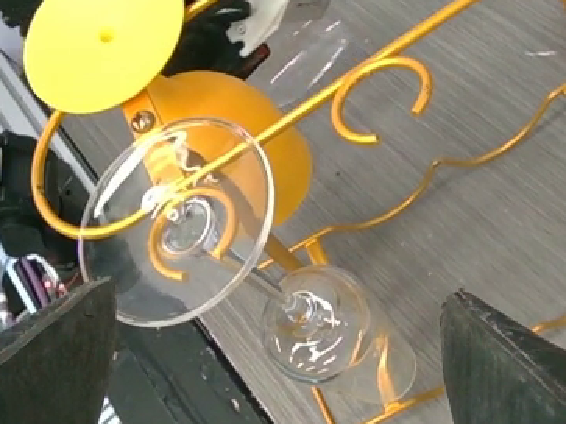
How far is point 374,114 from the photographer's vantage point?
61.1 centimetres

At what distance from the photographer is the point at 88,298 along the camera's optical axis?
134 millimetres

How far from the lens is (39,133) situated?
0.75m

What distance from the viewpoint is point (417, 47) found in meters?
0.62

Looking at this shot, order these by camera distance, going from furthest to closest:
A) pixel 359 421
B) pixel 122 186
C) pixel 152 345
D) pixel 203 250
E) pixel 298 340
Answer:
pixel 152 345 → pixel 359 421 → pixel 298 340 → pixel 122 186 → pixel 203 250

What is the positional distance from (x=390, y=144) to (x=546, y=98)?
0.445 feet

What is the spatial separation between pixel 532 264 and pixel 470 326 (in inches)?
16.43

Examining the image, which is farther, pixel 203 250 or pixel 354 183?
pixel 354 183

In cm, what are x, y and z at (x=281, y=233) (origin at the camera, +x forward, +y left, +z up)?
(60.0, 0.1, -1.9)

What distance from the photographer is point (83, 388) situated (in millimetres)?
127

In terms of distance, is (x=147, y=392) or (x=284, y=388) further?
(x=147, y=392)

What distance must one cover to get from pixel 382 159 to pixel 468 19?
6.08 inches

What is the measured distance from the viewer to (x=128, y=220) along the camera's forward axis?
0.771ft

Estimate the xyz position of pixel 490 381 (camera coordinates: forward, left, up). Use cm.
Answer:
(11.2, -3.5, -2.8)

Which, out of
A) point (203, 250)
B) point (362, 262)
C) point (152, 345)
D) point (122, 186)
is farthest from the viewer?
point (152, 345)

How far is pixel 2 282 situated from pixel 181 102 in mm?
493

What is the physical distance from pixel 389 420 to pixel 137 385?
22.4 cm

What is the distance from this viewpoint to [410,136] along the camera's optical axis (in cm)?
59.0

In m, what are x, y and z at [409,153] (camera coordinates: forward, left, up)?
(0.584, -0.109, 0.050)

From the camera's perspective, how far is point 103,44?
11.01 inches

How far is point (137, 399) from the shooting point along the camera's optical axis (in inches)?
23.03

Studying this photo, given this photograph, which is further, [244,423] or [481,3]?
[481,3]

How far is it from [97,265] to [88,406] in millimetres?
106
